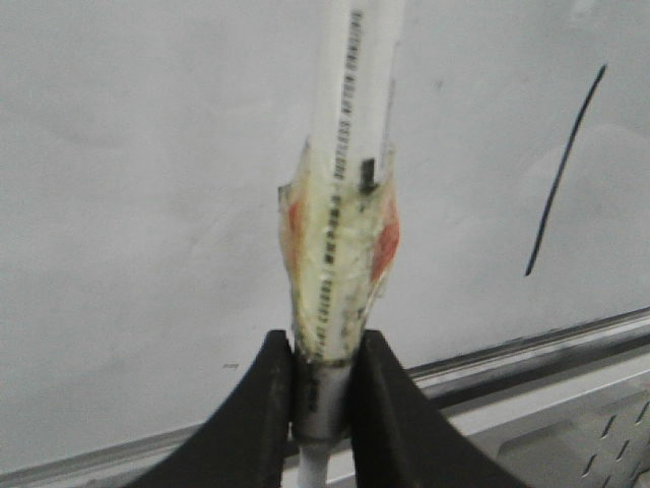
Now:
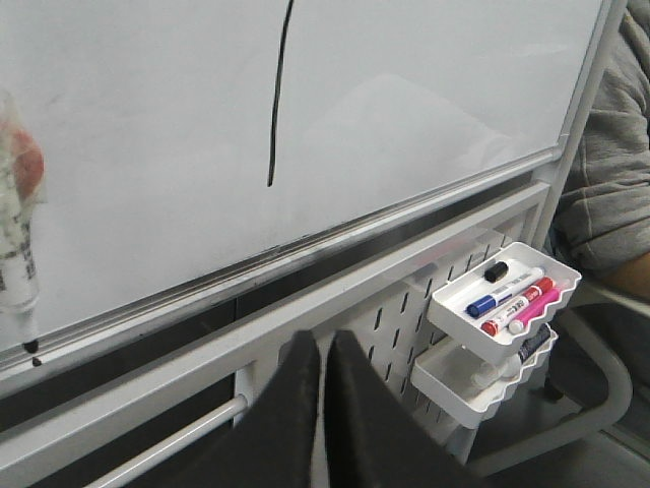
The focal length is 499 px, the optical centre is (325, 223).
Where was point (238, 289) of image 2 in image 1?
[473, 379]
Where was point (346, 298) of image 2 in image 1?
[582, 402]
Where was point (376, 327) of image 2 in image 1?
[603, 435]
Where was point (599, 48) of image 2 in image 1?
out of view
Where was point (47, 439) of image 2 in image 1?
out of view
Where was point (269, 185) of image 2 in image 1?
[526, 275]
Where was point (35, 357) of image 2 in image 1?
hidden
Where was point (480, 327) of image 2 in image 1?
out of view
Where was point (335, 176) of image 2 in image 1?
[599, 269]
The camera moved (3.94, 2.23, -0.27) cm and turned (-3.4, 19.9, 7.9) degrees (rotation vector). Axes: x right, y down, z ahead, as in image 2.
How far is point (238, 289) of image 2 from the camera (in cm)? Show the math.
Same point in image 1: (473, 379)
Lens distortion: small
Corrected for the turn = (473, 379) rotated by (3.4, -19.9, -7.9) degrees = (312, 332)
Parallax in x = 312 - 238 = 74 px
Pixels from centre = 312 - 325 = -13 px
Depth = (focal length × move right - pixels from centre × move ahead) / parallax = (499 × 3.94 - (-13) × (-0.27)) / 74 = (1966.06 - 3.51) / 74 = 1962.55 / 74 = 26.5 cm
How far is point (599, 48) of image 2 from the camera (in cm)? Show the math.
Same point in image 1: out of view, so can't triangulate
Depth by eye ≈ 52.5 cm
